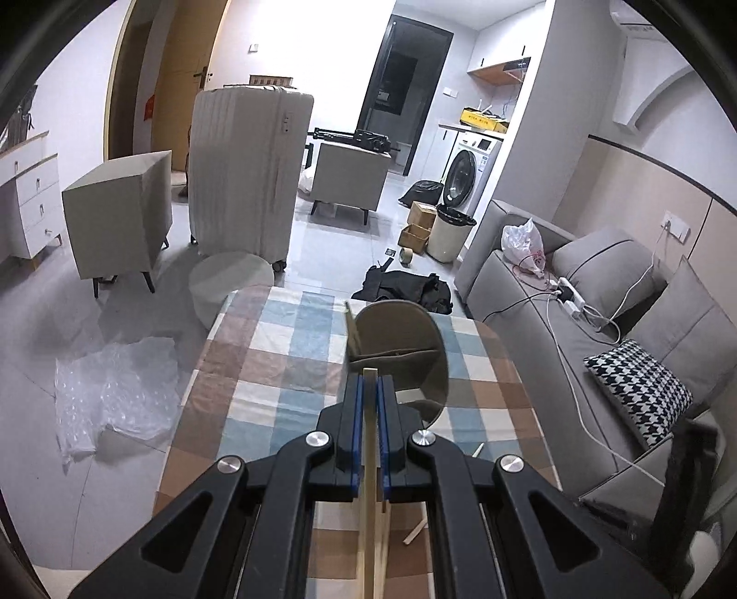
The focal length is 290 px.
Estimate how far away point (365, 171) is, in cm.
152.3
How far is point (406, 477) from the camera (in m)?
0.066
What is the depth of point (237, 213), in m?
0.821
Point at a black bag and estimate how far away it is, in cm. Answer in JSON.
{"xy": [428, 292], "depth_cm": 115.2}
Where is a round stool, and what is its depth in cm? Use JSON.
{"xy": [219, 275], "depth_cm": 76.5}
